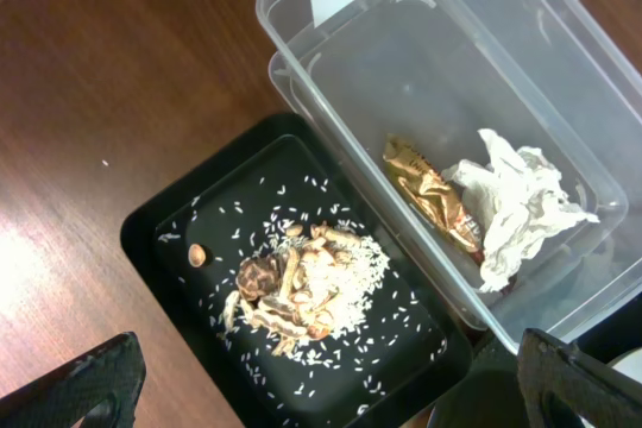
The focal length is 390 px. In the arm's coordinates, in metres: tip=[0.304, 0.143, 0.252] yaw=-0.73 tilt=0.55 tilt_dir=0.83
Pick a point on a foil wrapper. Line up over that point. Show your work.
Foil wrapper: pixel (419, 182)
Going straight down, the gripper lands at: (332, 279)
Offset right in the image: about 0.075 m
Offset up in the image: about 0.084 m
Image right, in the arm's axes = (cos(yaw), sin(yaw)) = (cos(-0.73), sin(-0.73)) = (0.745, -0.667)
Image up, in the arm's axes = (-sin(yaw), cos(yaw)) = (0.667, 0.745)
Move = offset right * image right + offset up * image up = 0.075 * (0.745, -0.667) + 0.084 * (0.667, 0.745) = (0.112, 0.013) m
Target = tip + move = (0.304, 0.143) + (0.112, 0.013) = (0.416, 0.156) m
Length of the move = sqrt(0.112^2 + 0.013^2) = 0.113 m
Lined up already (within 0.02 m)? 0.113 >= 0.02, so no
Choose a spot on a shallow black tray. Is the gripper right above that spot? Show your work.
Shallow black tray: pixel (276, 158)
Going straight down, the gripper lands at: (332, 279)
Offset right in the image: about -0.053 m
Offset up in the image: about 0.111 m
Image right, in the arm's axes = (cos(yaw), sin(yaw)) = (cos(-0.73), sin(-0.73)) = (0.745, -0.667)
Image up, in the arm's axes = (-sin(yaw), cos(yaw)) = (0.667, 0.745)
Move = offset right * image right + offset up * image up = -0.053 * (0.745, -0.667) + 0.111 * (0.667, 0.745) = (0.035, 0.118) m
Target = tip + move = (0.304, 0.143) + (0.035, 0.118) = (0.339, 0.261) m
Length of the move = sqrt(0.035^2 + 0.118^2) = 0.123 m
Lined up (within 0.02 m)? 0.123 >= 0.02, so no
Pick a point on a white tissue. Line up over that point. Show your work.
White tissue: pixel (514, 196)
Going straight down, the gripper lands at: (332, 279)
Offset right in the image: about 0.148 m
Offset up in the image: about 0.070 m
Image right, in the arm's axes = (cos(yaw), sin(yaw)) = (cos(-0.73), sin(-0.73)) = (0.745, -0.667)
Image up, in the arm's axes = (-sin(yaw), cos(yaw)) = (0.667, 0.745)
Move = offset right * image right + offset up * image up = 0.148 * (0.745, -0.667) + 0.070 * (0.667, 0.745) = (0.157, -0.047) m
Target = tip + move = (0.304, 0.143) + (0.157, -0.047) = (0.461, 0.096) m
Length of the move = sqrt(0.157^2 + (-0.047)^2) = 0.164 m
Lined up already (within 0.02 m)? 0.164 >= 0.02, so no
